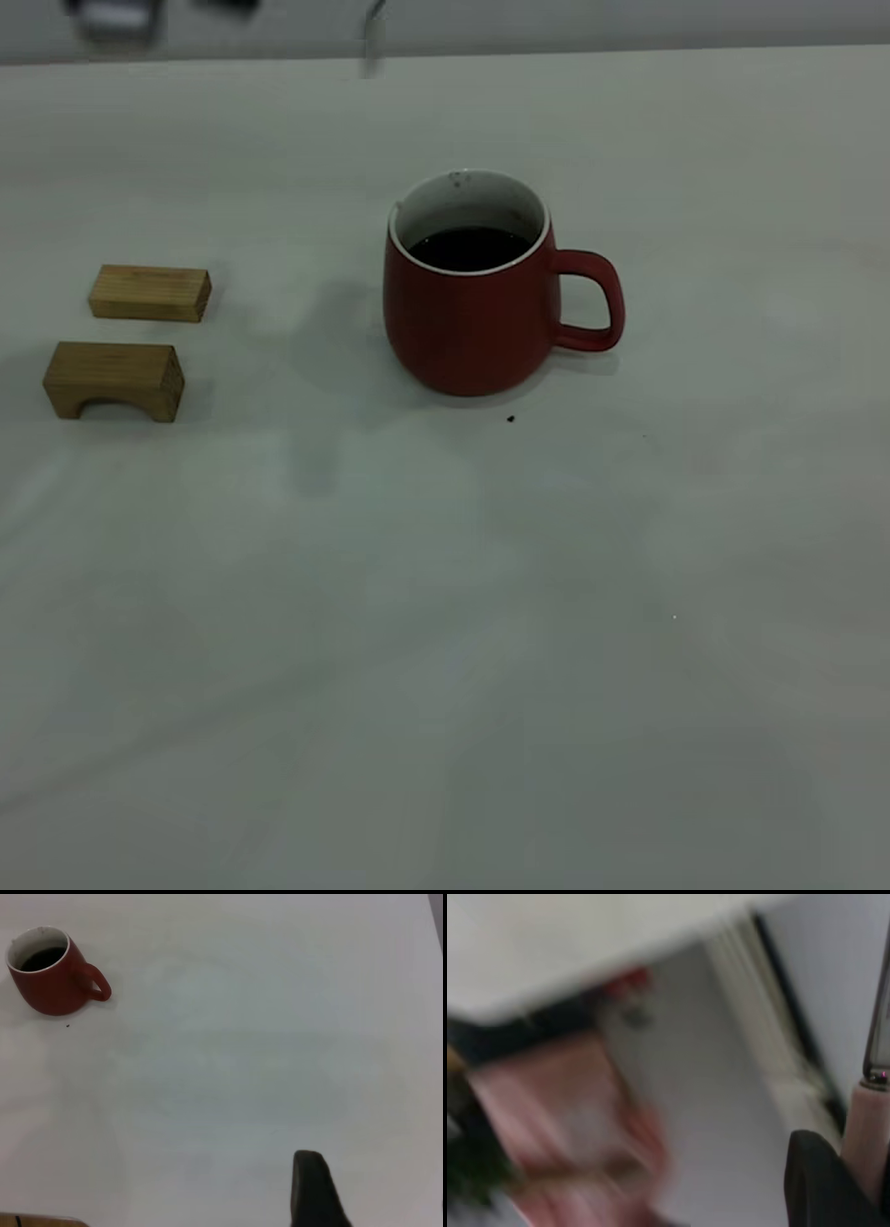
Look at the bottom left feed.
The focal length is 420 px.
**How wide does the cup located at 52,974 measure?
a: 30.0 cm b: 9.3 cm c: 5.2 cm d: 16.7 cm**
b

